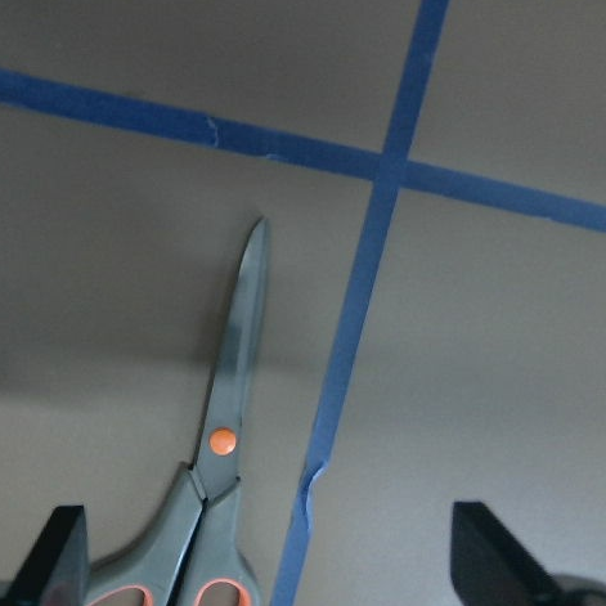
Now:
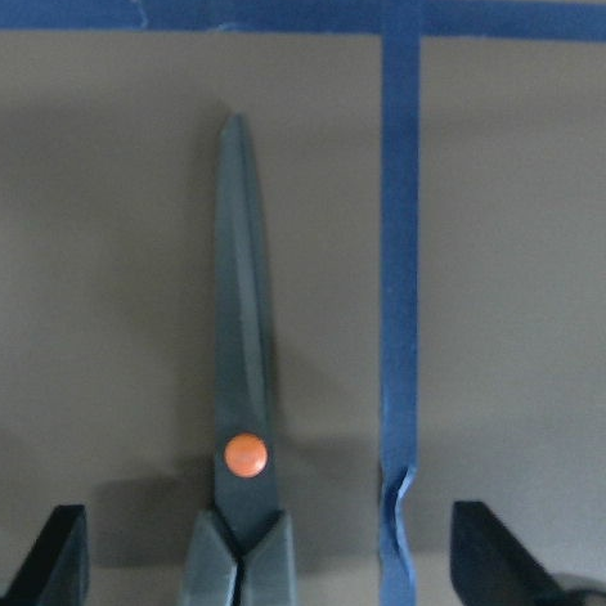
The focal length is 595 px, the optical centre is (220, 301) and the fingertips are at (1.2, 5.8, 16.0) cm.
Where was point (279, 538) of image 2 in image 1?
[232, 495]
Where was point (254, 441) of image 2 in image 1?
[229, 434]
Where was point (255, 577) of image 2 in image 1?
[212, 515]
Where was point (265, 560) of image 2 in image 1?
[221, 506]
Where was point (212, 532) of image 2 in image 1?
[190, 485]
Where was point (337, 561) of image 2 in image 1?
[265, 514]
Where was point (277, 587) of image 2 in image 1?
[225, 523]
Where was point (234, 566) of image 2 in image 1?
[200, 507]
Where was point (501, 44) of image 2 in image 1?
[451, 201]
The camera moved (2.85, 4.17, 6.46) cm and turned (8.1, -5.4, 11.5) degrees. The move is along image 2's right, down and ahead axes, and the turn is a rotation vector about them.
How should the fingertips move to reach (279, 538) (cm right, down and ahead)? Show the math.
Same point in image 1: (232, 495)
Lens distortion: small
With the camera's turn undone = (232, 495) rotated by (-8.1, 5.4, -11.5) degrees = (341, 582)
Parallax in x = 341 - 279 = 62 px
Pixels from centre = 341 - 220 = 121 px
Depth = (focal length * move right - pixels from centre * move ahead) / parallax = (595 * 2.85 - 121 * 6.46) / 62 = (1695.75 - 781.66) / 62 = 914.09 / 62 = 14.7 cm
Right of the camera = (x - centre x) * depth / focal length = (279 - 220) * 14.7 / 595 = 1.5 cm
Down from the camera = (y - centre y) * depth / focal length = (538 - 301) * 14.7 / 595 = 5.9 cm
Offset = (right, down, depth) - fingertips = (1.5, 5.9, 14.7) - (1.2, 5.8, 16.0) = (0.3, 0.1, -1.3) cm
Would closing now pinch that exact spot? yes
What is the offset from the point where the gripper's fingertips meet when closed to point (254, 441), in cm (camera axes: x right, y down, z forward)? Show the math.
Same point in image 1: (229, 434)
Lens distortion: small
With the camera's turn undone = (229, 434) rotated by (-8.1, 5.4, -11.5) degrees = (323, 516)
Parallax in y = 516 - 441 = 75 px
Pixels from centre = 516 - 301 = 215 px
Depth = (focal length * move down - pixels from centre * move ahead) / parallax = (595 * 4.17 - 215 * 6.46) / 75 = (2481.15 - 1388.9) / 75 = 1092.25 / 75 = 14.6 cm
Right of the camera = (x - centre x) * depth / focal length = (254 - 220) * 14.6 / 595 = 0.8 cm
Down from the camera = (y - centre y) * depth / focal length = (441 - 301) * 14.6 / 595 = 3.4 cm
Offset = (right, down, depth) - fingertips = (0.8, 3.4, 14.6) - (1.2, 5.8, 16.0) = (-0.4, -2.4, -1.4) cm
Would closing now pinch that exact spot? no
